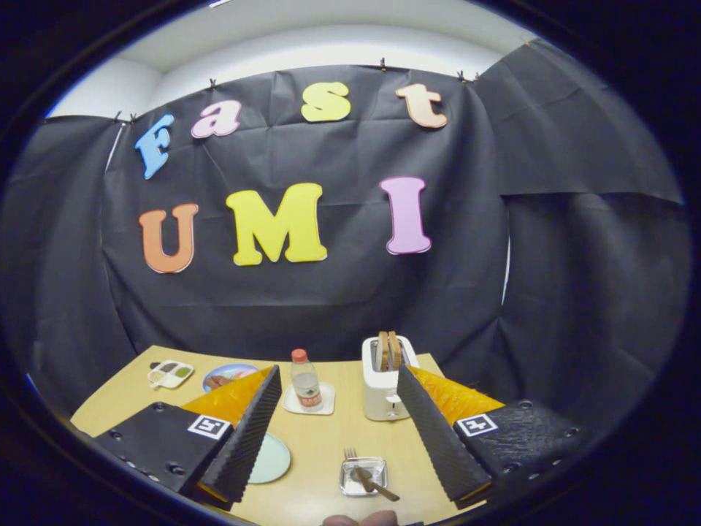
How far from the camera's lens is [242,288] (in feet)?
2.585

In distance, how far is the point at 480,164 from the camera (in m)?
0.717

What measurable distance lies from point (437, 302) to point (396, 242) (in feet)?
0.983

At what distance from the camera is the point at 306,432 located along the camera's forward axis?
0.394 meters

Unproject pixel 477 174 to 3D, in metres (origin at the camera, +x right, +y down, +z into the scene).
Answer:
(0.480, -0.378, 0.728)

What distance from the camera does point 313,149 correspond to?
0.734 m

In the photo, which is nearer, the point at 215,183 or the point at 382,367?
the point at 382,367

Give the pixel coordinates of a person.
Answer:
[361, 519]

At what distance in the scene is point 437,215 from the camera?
0.778 m

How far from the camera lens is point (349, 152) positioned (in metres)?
0.743

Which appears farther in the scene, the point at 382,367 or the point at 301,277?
the point at 301,277

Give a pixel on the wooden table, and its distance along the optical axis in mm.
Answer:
(319, 438), 376 mm

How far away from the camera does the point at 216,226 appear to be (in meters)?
0.751

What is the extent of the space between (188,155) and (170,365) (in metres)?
0.946

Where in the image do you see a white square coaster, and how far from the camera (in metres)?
(324, 405), 0.500 metres

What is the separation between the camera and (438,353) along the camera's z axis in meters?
0.869

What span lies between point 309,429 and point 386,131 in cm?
106.7

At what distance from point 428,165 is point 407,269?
0.433 m

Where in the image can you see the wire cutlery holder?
(363, 475)

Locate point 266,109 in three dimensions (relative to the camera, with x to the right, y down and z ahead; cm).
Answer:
(-32.7, -70.4, 69.6)
